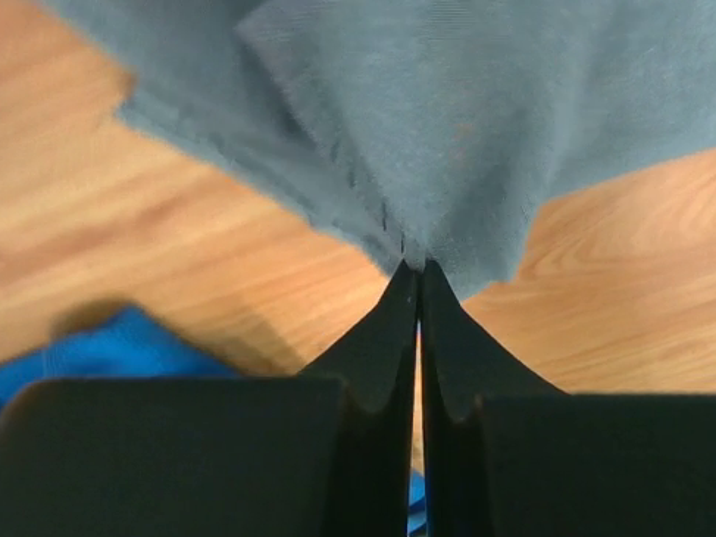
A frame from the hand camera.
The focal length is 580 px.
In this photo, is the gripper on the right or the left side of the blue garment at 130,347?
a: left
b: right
b

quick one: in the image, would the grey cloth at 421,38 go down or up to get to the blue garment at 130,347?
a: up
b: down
b

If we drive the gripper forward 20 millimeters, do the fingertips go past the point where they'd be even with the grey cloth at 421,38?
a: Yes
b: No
b

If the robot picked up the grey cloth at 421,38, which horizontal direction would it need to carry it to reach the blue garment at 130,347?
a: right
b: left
b

